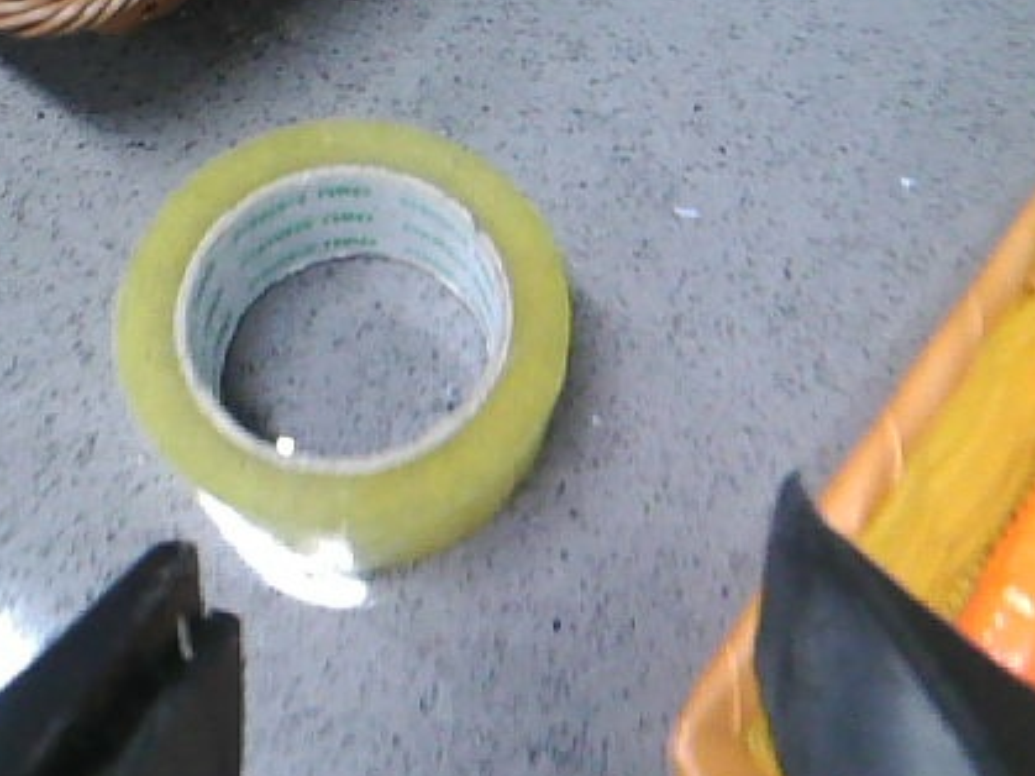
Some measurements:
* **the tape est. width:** 4.4 inches
